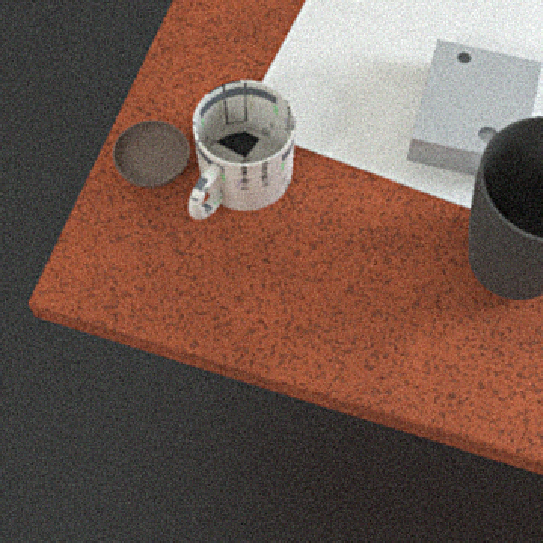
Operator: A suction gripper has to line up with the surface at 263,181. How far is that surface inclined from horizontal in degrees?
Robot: 89
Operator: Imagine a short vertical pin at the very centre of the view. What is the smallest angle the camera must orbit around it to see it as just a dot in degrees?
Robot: 26
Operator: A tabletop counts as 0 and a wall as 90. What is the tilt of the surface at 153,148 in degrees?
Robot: 0
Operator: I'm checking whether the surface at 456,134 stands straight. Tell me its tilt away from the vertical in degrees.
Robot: 90
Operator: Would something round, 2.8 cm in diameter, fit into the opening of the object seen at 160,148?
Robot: yes
